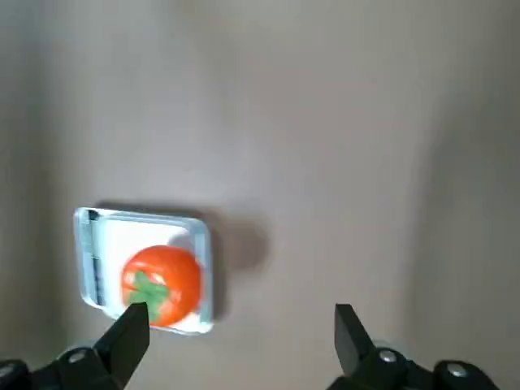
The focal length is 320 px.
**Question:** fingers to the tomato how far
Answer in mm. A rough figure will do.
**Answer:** 167 mm

